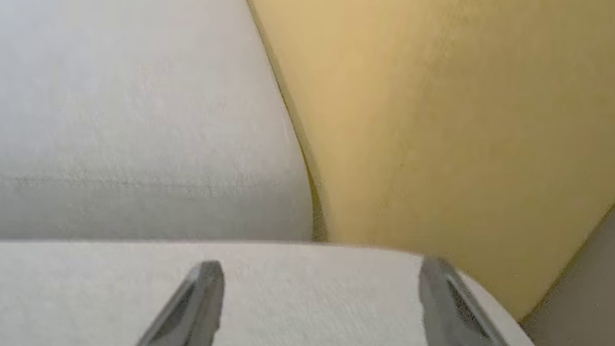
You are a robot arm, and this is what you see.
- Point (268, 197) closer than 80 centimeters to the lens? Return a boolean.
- true
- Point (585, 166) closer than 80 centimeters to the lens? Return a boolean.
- true
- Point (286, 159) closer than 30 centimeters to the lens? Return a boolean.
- false
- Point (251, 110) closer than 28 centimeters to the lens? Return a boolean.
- false
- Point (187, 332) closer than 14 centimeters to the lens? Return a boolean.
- true
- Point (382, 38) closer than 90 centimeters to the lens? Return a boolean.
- true
